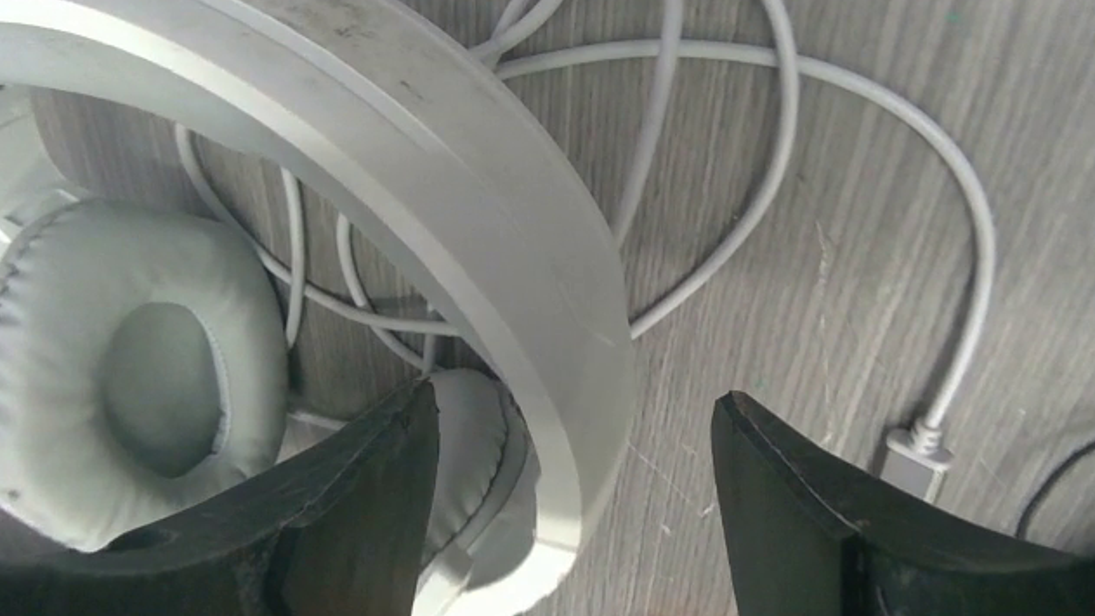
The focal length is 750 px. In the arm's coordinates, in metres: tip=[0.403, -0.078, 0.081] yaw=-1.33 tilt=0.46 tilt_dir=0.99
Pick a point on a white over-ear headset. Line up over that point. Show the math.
White over-ear headset: at (92, 302)
Going straight down, the gripper lands at: (572, 407)
Offset right in the image ≈ -0.130 m
Offset up in the image ≈ -0.001 m
Image right, in the arm's axes = (cos(yaw), sin(yaw)) = (cos(-1.33), sin(-1.33)) = (0.238, -0.971)
Image up, in the arm's axes = (-sin(yaw), cos(yaw)) = (0.971, 0.238)
Move = offset right × image right + offset up × image up = -0.130 × (0.238, -0.971) + (-0.001) × (0.971, 0.238) = (-0.032, 0.126) m
New position = tip + move = (0.403, -0.078) + (-0.032, 0.126) = (0.371, 0.048) m
Length of the move = √((-0.032)² + 0.126²) = 0.130 m
Lined up already (within 0.02 m)? 0.130 ≥ 0.02, so no
